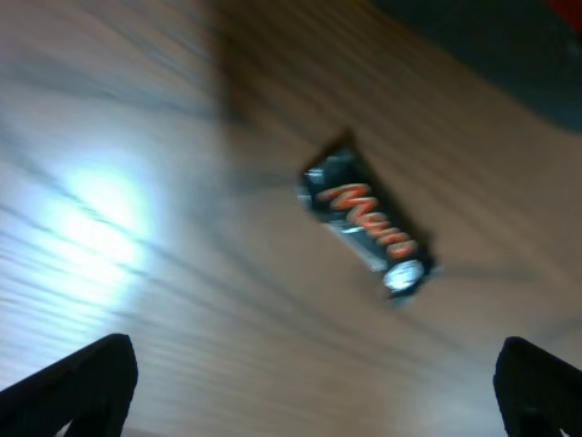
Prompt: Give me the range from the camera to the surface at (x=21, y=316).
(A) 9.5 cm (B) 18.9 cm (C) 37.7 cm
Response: B

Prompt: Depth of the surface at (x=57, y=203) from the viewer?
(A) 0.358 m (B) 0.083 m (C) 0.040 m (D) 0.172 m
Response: D

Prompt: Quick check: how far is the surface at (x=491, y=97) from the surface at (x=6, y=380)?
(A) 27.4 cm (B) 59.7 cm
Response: A

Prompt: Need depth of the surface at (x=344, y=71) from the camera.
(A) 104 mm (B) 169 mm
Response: B

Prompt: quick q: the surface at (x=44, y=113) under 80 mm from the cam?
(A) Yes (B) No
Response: B

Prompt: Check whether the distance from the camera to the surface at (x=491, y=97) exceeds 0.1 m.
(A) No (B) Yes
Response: B

